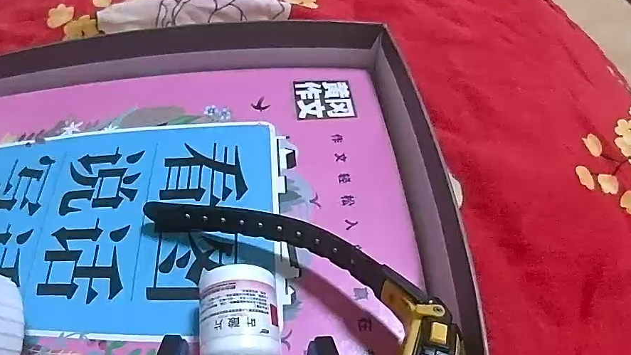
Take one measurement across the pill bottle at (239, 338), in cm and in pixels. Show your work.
True span ≈ 2.6 cm
Edge pixels: (199, 341), (280, 336)
Span in pixels = √((280 − 199)² + (341 − 336)²) = 81 px
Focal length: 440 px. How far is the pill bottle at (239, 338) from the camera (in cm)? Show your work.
Depth = focal length × true span ÷ span in pixels = 440 × 2.6 ÷ 81 = 14.1 cm
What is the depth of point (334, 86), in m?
0.232
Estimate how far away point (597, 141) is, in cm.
21.2
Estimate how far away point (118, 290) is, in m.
0.171
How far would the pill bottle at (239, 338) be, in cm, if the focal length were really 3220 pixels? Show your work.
Depth = focal length × true span ÷ span in pixels = 3220 × 2.6 ÷ 81 = 103.4 cm
